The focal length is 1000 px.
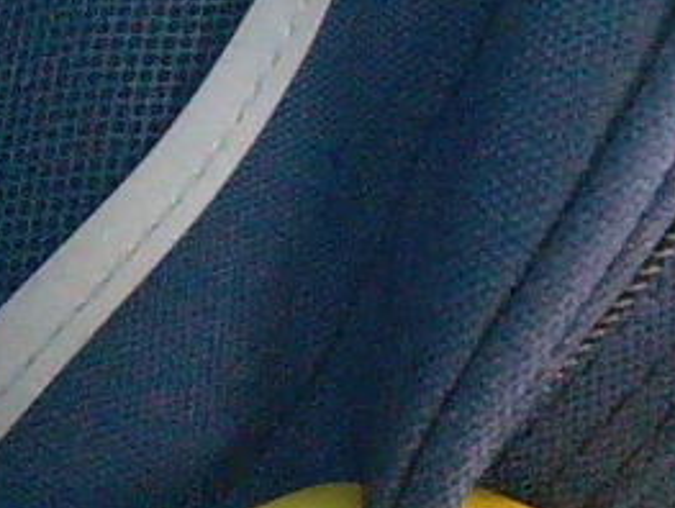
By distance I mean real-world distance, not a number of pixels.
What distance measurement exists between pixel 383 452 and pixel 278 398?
0.089 feet

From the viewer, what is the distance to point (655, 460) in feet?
0.306

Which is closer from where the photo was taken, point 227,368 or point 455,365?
point 455,365

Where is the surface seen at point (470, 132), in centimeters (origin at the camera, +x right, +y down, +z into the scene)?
(1.2, -1.1, 8.6)

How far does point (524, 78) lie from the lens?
0.272 ft

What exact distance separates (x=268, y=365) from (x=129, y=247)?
0.066 ft

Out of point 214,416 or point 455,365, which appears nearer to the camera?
point 455,365

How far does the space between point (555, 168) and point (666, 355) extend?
22 millimetres

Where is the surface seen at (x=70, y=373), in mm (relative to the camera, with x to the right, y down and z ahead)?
(-29, 13, 111)

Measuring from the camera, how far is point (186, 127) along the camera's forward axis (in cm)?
11.3

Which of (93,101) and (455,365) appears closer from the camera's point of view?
(455,365)

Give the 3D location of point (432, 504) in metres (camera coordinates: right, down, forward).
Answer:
(0.007, 0.019, 0.078)

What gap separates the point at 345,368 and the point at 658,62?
0.141 ft

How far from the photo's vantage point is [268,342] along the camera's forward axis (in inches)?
4.27

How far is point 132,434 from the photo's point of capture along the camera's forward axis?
10.9 cm

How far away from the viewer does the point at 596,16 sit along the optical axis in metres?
0.082

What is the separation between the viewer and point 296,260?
0.357ft

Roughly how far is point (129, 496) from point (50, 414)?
0.041 ft

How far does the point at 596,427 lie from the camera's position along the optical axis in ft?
0.299

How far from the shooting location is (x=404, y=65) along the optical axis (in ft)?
0.343

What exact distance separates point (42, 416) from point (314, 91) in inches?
1.81
